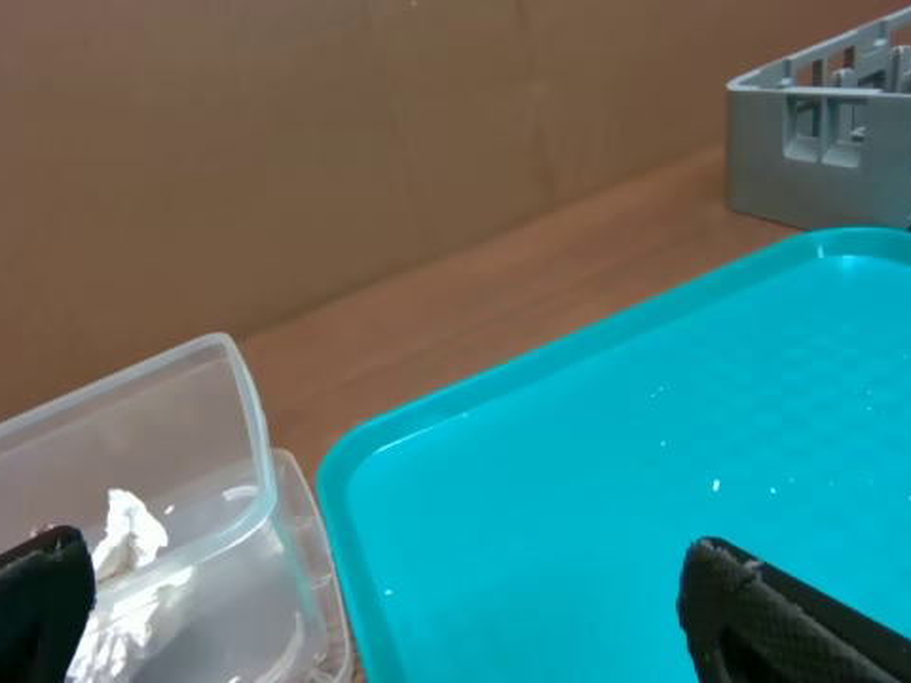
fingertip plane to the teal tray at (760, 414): 20.2 centimeters
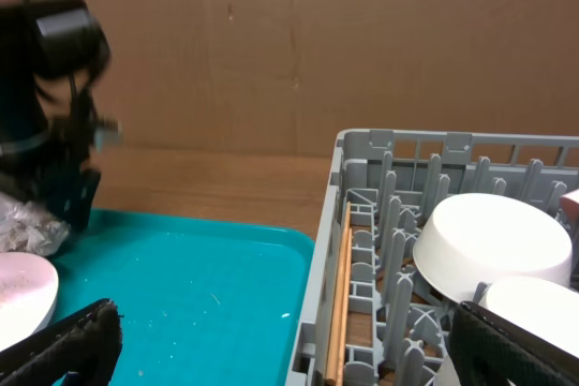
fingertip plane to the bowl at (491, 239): 14.8 centimeters
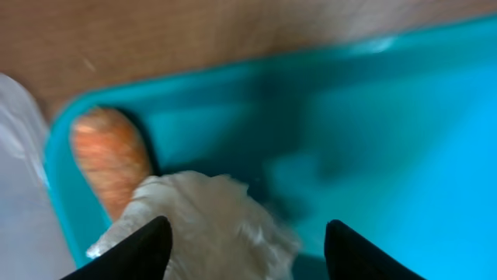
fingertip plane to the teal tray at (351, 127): 2.5 centimeters
